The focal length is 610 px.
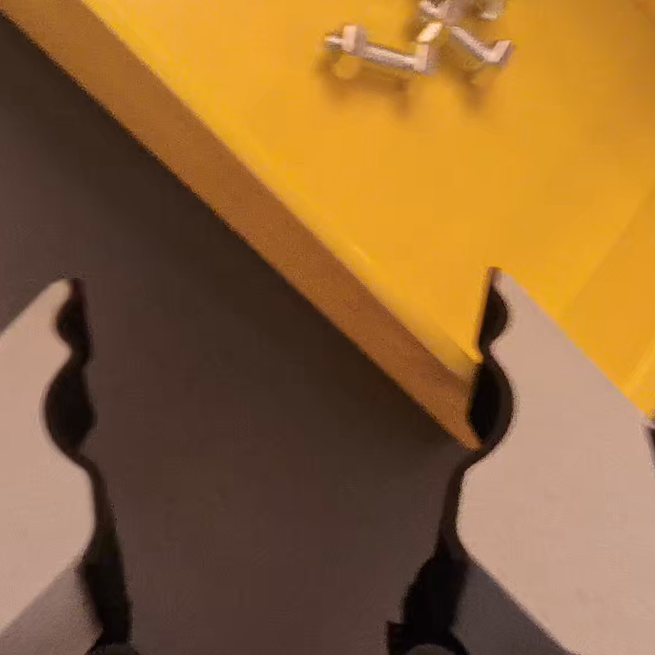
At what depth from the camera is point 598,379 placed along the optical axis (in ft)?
0.33

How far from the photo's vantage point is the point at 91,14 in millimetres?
109

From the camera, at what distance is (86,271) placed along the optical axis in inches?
7.52

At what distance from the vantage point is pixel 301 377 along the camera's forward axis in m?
0.22

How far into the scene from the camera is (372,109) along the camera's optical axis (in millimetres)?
225

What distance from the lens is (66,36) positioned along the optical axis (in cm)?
13.9

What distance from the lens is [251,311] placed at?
210 millimetres

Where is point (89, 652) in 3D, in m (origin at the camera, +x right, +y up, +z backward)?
(-0.029, -0.039, -0.071)

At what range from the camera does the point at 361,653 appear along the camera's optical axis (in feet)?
0.74

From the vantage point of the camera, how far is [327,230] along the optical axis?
12.4 cm
